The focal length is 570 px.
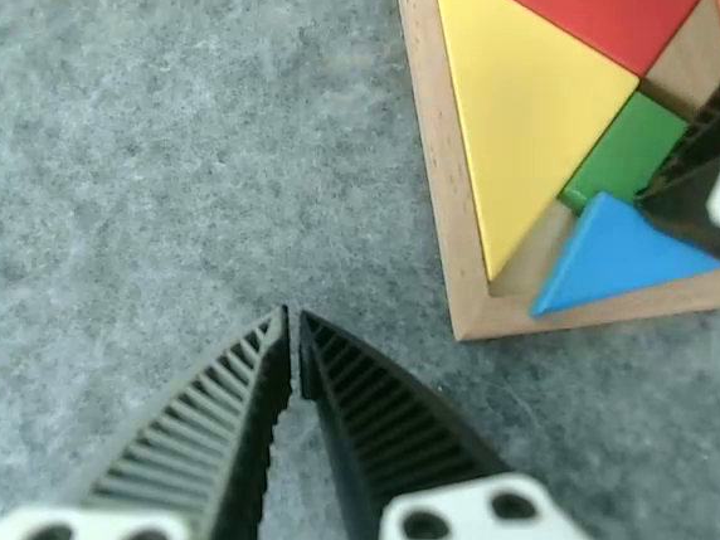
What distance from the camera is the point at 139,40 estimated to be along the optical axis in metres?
0.14

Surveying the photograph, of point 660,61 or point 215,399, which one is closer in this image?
point 215,399

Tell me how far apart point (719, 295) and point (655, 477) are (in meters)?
0.05

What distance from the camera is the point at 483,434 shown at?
139 millimetres

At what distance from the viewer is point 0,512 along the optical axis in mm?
133

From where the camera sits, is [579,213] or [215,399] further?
[579,213]

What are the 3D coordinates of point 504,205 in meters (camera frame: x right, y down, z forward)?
(0.034, -0.015, 0.135)

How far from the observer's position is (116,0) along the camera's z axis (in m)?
0.14

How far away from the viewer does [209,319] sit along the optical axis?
13.8 cm

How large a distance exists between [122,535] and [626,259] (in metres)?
0.11

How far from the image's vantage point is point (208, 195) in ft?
0.46

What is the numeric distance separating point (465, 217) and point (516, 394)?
44 mm

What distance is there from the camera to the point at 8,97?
0.14 metres

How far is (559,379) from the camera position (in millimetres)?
141

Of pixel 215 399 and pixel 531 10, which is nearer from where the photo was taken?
pixel 215 399

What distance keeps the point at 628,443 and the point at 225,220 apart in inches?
4.37

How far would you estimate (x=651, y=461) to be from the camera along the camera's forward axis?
0.465ft

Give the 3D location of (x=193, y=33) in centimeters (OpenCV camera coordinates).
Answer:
(-4.2, -6.0, 14.3)

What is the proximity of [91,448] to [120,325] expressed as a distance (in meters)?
0.03

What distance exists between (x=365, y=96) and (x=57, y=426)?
10.9 cm

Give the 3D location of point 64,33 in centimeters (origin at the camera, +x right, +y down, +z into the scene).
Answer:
(-7.6, -6.1, 14.4)
